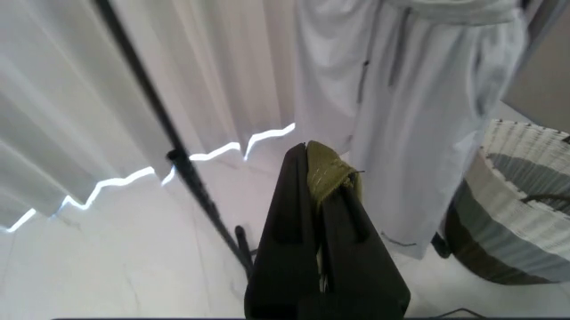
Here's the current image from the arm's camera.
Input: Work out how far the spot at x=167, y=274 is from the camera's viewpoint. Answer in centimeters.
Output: 113.5 centimeters
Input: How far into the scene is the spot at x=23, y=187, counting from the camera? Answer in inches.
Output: 46.9 inches
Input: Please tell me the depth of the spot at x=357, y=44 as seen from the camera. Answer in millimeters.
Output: 498 millimeters
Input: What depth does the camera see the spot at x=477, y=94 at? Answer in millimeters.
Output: 402 millimeters
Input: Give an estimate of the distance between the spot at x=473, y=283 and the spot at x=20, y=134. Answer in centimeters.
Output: 171.3 centimeters
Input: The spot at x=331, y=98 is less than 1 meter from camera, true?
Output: yes
